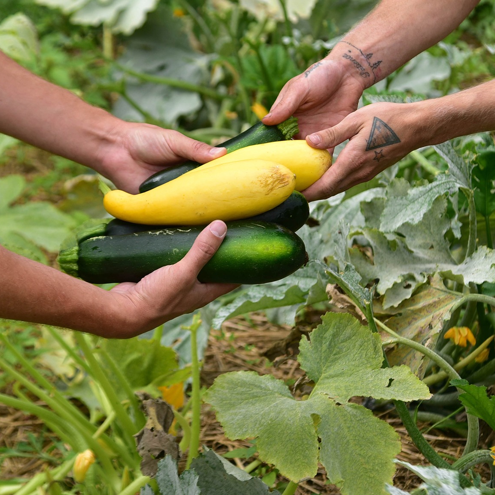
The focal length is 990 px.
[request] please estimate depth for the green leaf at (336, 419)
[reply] About 936 mm
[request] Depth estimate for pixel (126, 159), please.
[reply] About 1183 mm
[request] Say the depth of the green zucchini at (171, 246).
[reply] About 1048 mm
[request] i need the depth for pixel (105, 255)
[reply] About 1069 mm
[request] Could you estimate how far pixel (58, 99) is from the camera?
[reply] About 1160 mm
